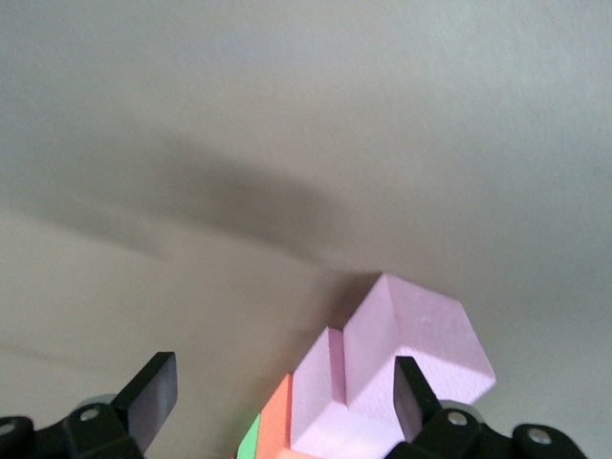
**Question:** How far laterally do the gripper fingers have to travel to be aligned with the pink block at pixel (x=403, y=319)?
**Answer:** Right: 6.1 cm.

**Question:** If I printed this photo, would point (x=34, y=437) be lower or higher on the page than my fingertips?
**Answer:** Lower.

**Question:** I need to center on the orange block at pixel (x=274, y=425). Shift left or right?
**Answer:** Left.

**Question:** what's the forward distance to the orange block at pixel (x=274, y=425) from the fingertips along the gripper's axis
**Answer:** 9.7 cm.

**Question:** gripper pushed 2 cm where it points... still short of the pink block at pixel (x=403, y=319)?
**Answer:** Yes.

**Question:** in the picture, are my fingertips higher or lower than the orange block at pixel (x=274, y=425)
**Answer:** Higher.

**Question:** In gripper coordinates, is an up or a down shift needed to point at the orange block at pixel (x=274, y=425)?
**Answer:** Down.

